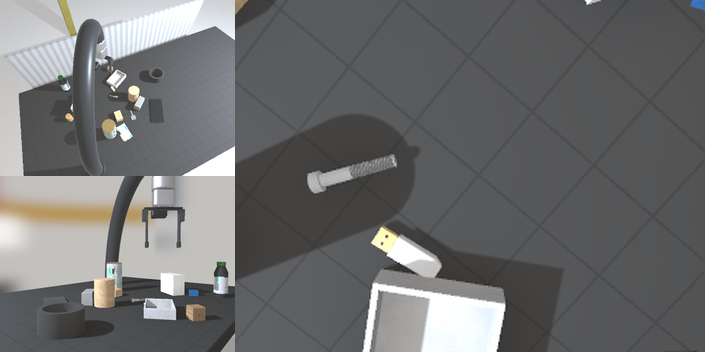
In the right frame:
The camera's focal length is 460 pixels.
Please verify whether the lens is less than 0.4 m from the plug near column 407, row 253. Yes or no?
yes
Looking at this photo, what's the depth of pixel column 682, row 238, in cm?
28.6 cm, roughly.
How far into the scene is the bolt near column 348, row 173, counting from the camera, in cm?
I'd say 27.1 cm.
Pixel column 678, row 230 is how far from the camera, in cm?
I'd say 28.6 cm.
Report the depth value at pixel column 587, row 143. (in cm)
Roughly 27.9 cm from the viewpoint.
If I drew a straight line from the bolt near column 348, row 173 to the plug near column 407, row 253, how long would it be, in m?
Somewhere around 0.059 m.
